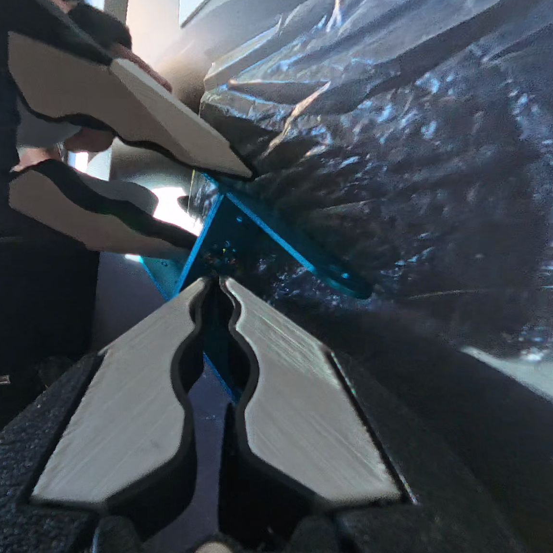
Input: Distance from camera: which is greater, the spot at [465, 228] or the spot at [275, 476]?
Output: The spot at [465, 228].
Input: hey which is further back, the spot at [252, 440] or the spot at [3, 28]
Output: The spot at [3, 28].
Input: 8 cm: is the spot at [70, 228] farther than that from the camera? Yes or no?
Output: Yes.
Input: Depth to the spot at [173, 445], please.
Output: About 6.7 cm.
